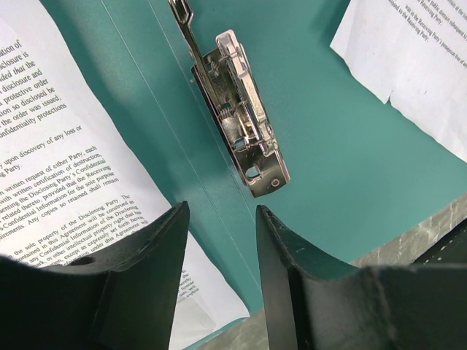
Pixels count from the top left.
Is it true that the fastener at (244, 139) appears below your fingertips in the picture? No.
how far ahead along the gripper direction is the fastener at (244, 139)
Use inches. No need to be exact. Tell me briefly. About 2 inches along the axis.
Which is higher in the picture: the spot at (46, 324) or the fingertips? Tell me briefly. The fingertips are higher in the picture.
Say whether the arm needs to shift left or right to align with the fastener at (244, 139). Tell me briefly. Should be right.
